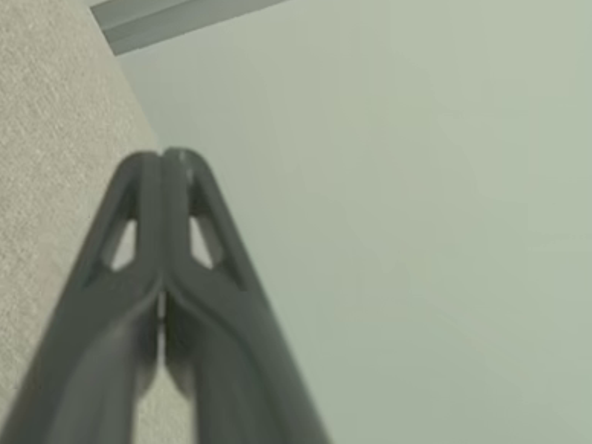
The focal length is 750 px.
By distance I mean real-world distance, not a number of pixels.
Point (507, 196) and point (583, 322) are 0.24 m apart.
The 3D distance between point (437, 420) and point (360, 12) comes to 0.67 m.
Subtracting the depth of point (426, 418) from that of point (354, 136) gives -0.32 m.
